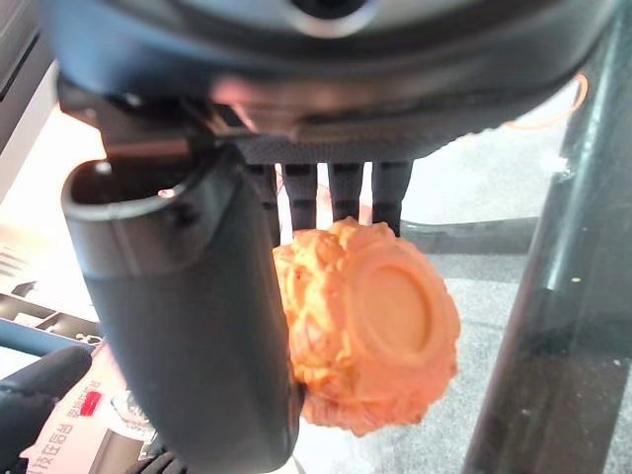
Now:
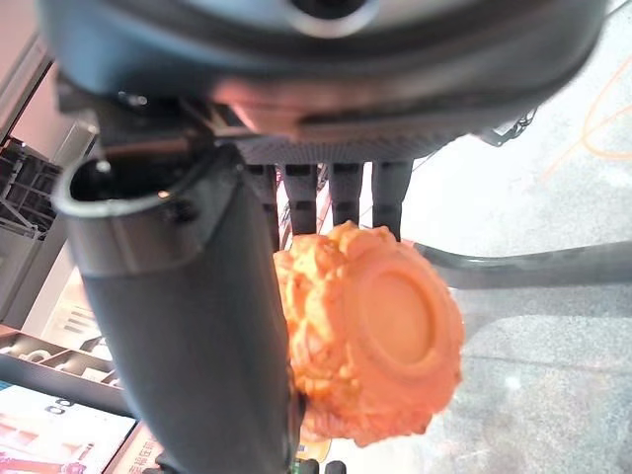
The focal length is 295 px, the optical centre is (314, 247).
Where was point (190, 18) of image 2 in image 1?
on the gripper
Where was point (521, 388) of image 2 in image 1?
hidden
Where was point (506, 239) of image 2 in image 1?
[444, 209]
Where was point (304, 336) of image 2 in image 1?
moved
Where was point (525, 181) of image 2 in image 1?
[470, 156]
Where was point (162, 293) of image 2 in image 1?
on the gripper
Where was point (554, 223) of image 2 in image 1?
[486, 198]
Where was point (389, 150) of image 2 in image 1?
on the gripper
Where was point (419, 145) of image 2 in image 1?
on the gripper
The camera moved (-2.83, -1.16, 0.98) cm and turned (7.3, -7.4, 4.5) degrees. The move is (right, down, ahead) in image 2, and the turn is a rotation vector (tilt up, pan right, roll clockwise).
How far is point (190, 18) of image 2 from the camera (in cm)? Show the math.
Match in image 1: it moves with the camera, so can't triangulate
Depth by eye ≈ 4.1 cm
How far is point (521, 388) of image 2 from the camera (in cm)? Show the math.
Match in image 1: hidden, so can't triangulate
Depth by eye ≈ 47.9 cm
